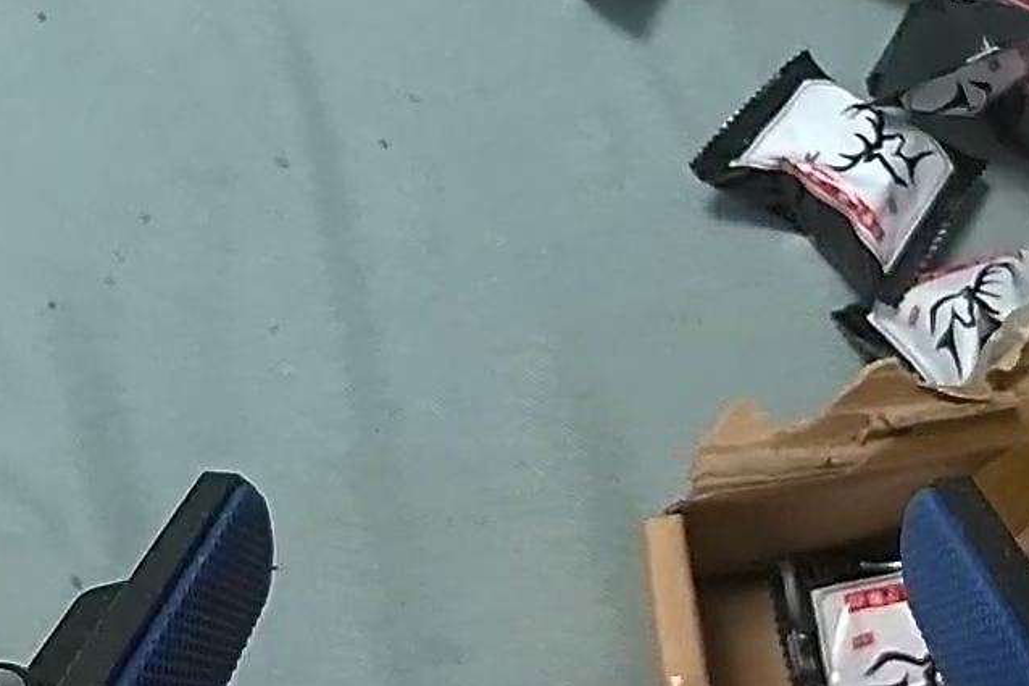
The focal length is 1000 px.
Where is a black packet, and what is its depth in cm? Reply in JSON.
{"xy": [837, 162], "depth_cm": 26.2}
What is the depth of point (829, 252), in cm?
26.3
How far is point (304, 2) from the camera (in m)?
0.33
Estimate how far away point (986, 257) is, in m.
0.26
